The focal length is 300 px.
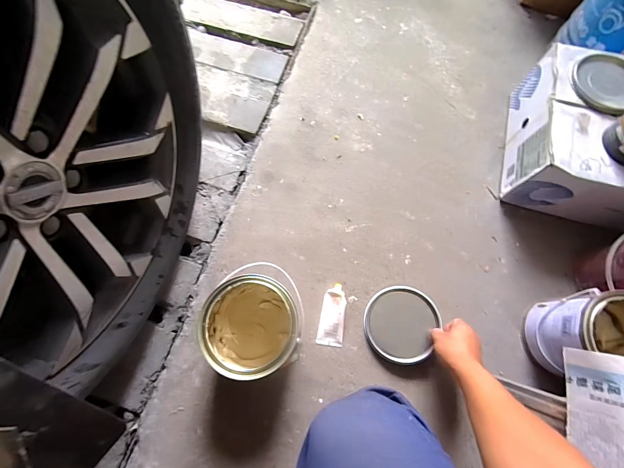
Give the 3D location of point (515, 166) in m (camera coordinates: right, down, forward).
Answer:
(0.459, -0.152, 0.687)

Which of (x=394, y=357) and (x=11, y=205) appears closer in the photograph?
(x=11, y=205)

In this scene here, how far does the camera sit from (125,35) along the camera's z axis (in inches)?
15.54

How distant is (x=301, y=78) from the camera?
0.828 m

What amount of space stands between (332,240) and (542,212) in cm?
50.1

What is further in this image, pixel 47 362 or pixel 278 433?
pixel 278 433

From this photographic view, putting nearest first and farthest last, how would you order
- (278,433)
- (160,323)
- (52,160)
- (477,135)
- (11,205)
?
1. (11,205)
2. (52,160)
3. (278,433)
4. (160,323)
5. (477,135)

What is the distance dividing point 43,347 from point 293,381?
400 millimetres

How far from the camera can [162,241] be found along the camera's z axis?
610 mm

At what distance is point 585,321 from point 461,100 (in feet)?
1.957

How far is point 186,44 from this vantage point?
0.509 m

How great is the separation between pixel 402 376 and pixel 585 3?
3.293 feet

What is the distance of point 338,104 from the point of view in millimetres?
803

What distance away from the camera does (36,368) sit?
1.312ft

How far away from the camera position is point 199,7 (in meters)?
0.906

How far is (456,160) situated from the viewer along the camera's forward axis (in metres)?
0.755

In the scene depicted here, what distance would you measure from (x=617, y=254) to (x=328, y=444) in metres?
0.647

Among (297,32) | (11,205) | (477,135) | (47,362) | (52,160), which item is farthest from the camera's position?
(297,32)

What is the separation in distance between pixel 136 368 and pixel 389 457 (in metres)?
0.565

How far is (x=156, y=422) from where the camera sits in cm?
56.9

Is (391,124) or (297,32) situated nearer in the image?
(391,124)

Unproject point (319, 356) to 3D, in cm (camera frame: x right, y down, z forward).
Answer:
(1.4, 24.4, 60.6)

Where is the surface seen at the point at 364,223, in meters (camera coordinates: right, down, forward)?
(0.121, -0.024, 0.694)
